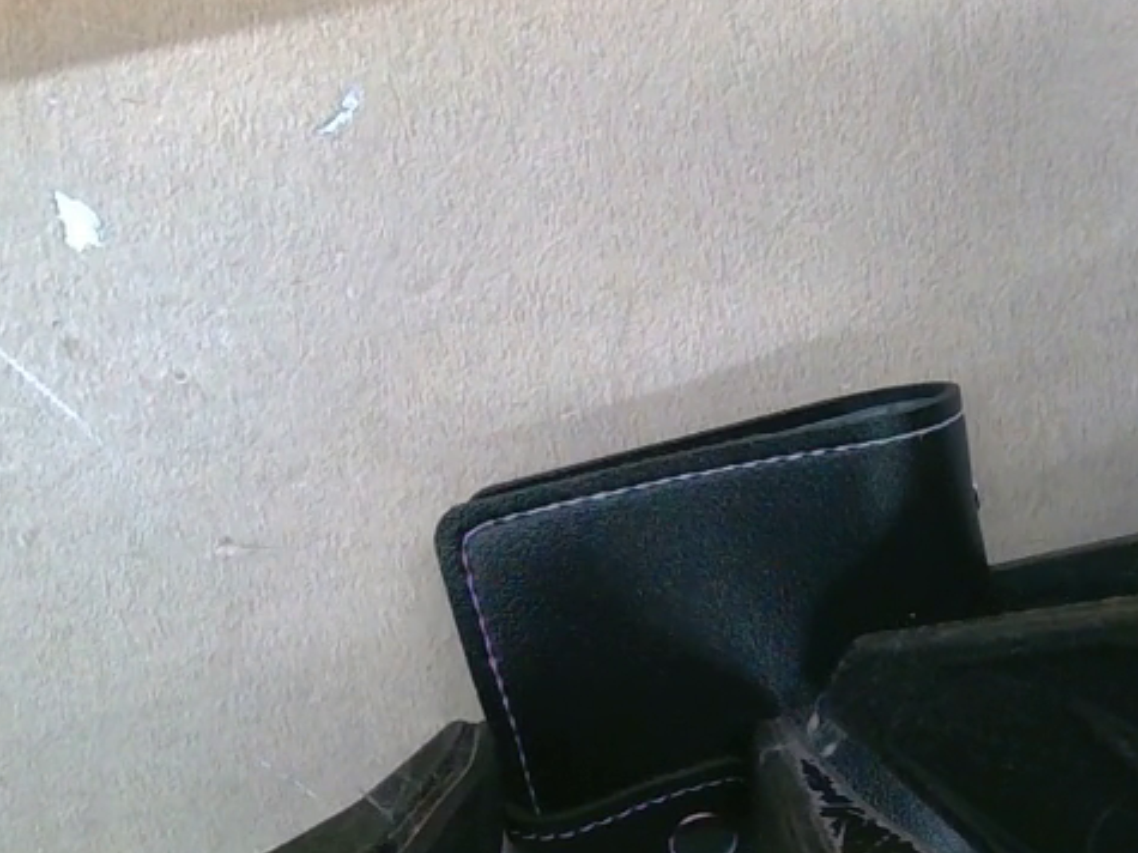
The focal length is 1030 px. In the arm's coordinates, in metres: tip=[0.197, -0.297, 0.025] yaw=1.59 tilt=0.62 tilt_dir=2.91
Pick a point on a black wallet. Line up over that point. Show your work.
Black wallet: pixel (669, 573)
Where the gripper would land: (627, 744)
Offset right in the image ≈ 0.006 m
Offset up in the image ≈ 0.025 m
Image right, in the arm's axes = (cos(yaw), sin(yaw)) = (cos(1.59), sin(1.59)) = (-0.019, 1.000)
Image up, in the arm's axes = (-sin(yaw), cos(yaw)) = (-1.000, -0.019)
Move = offset right · image right + offset up · image up = 0.006 · (-0.019, 1.000) + 0.025 · (-1.000, -0.019) = (-0.025, 0.006) m
New position = tip + move = (0.197, -0.297) + (-0.025, 0.006) = (0.172, -0.291) m
Distance to move = √((-0.025)² + 0.006²) = 0.026 m
Lined up before moving (within 0.02 m)? 0.026 ≥ 0.02, so no
